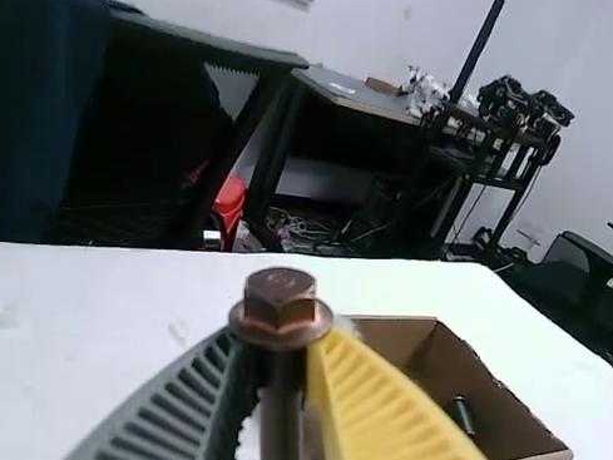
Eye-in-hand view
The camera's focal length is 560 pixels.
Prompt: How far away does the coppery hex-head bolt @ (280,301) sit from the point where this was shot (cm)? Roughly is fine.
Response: About 11 cm

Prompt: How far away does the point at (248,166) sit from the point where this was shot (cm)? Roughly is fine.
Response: About 221 cm

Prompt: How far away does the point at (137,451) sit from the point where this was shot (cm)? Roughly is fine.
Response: About 9 cm

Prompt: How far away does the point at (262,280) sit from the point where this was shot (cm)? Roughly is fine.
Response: About 12 cm

